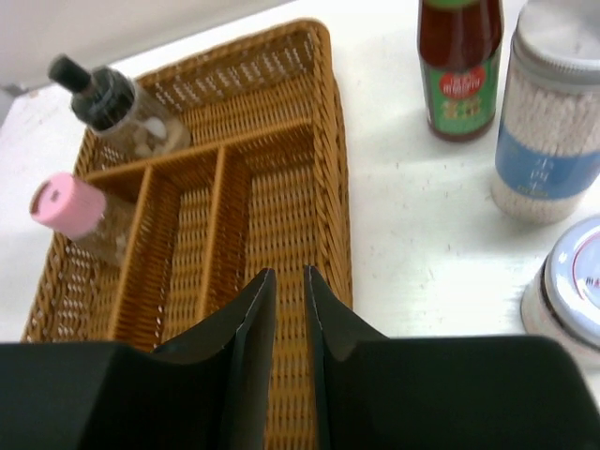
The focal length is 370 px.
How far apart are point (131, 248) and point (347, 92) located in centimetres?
25.5

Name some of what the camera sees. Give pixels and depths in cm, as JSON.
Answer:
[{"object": "green bottle", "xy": [459, 70], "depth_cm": 23.7}, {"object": "short red-labelled-lid jar", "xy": [571, 281], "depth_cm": 15.8}, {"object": "white-capped jar", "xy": [553, 140], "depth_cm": 18.0}]

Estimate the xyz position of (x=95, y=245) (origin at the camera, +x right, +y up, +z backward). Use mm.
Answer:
(-182, -15, -323)

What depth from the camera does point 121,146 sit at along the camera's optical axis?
371 millimetres

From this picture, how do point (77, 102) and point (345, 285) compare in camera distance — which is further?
point (77, 102)

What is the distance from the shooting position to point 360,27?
405 millimetres

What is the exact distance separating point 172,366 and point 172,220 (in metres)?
0.353

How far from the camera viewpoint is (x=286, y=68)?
15.26 inches

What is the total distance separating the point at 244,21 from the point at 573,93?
45.2cm

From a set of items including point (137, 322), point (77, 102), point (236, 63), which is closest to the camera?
point (137, 322)

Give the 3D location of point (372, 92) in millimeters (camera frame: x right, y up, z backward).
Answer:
(70, 134, -363)

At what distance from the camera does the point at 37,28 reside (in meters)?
0.583

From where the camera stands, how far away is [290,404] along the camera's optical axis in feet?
0.882

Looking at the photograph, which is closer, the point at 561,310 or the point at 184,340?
the point at 184,340

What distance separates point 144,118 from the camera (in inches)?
14.14

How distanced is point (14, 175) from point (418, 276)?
0.619 metres

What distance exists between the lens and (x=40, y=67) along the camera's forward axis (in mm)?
661

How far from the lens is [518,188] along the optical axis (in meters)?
0.230
